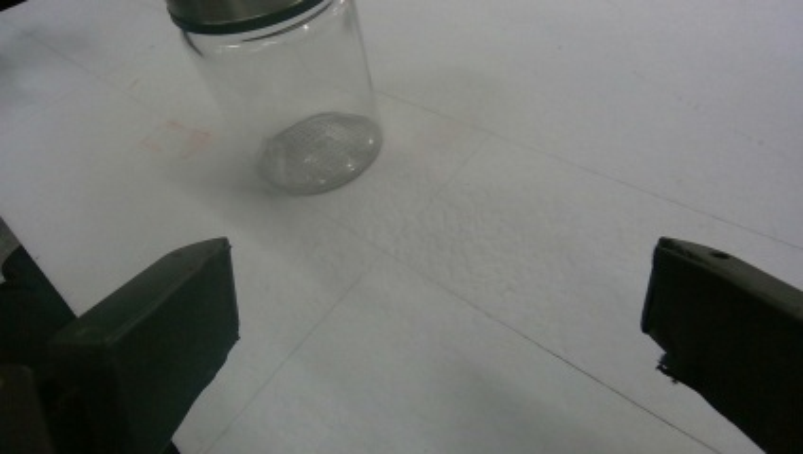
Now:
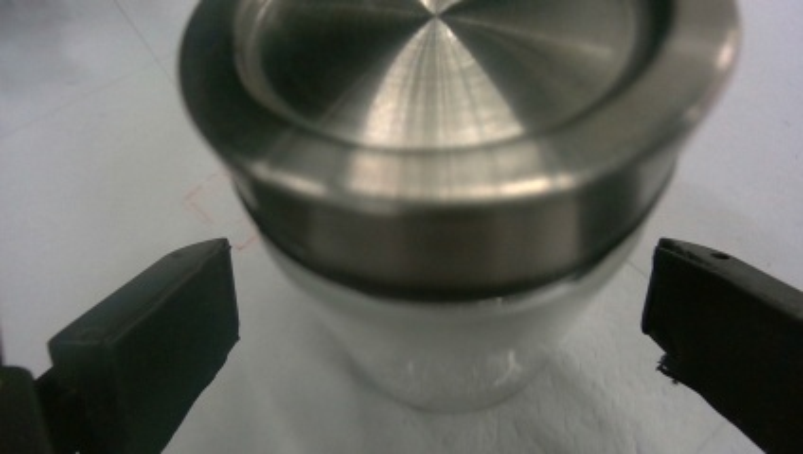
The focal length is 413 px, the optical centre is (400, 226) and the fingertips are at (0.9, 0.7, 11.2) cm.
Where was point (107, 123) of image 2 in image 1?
[68, 119]
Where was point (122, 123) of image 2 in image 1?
[80, 116]
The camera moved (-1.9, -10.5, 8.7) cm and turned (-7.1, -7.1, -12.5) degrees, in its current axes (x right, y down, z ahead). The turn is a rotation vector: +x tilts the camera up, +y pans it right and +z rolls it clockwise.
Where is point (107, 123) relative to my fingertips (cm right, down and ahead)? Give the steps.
In image 1: (68, 119)
Lens distortion: small
With the camera's turn undone = (68, 119) rotated by (7.1, 7.1, 12.5) degrees = (165, 11)
Shift in y = 11 - 123 = -112 px
Pixels from centre = 11 - 226 = -215 px
Depth = (focal length × move down - pixels from centre × move ahead) / shift = (413 × (-10.5) - (-215) × 8.7) / (-112) = (-4336.5 - (-1870.5)) / (-112) = -2466 / (-112) = 22.0 cm
Right of the camera ≈ -15.8 cm
Down from the camera ≈ -5.6 cm
Offset = (right, down, depth) - fingertips = (-15.8, -5.6, 22.0) - (0.9, 0.7, 11.2) = (-16.7, -6.3, 10.8) cm
Would closing now pinch that exact spot? no
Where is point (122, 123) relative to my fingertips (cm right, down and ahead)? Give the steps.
In image 1: (80, 116)
Lens distortion: small
With the camera's turn undone = (80, 116) rotated by (7.1, 7.1, 12.5) degrees = (176, 10)
Shift in y = 10 - 123 = -113 px
Pixels from centre = 10 - 226 = -216 px
Depth = (focal length × move down - pixels from centre × move ahead) / shift = (413 × (-10.5) - (-216) × 8.7) / (-113) = (-4336.5 - (-1879.2)) / (-113) = -2457.3 / (-113) = 21.7 cm
Right of the camera ≈ -14.8 cm
Down from the camera ≈ -5.5 cm
Offset = (right, down, depth) - fingertips = (-14.8, -5.5, 21.7) - (0.9, 0.7, 11.2) = (-15.7, -6.2, 10.5) cm
Would closing now pinch that exact spot? no
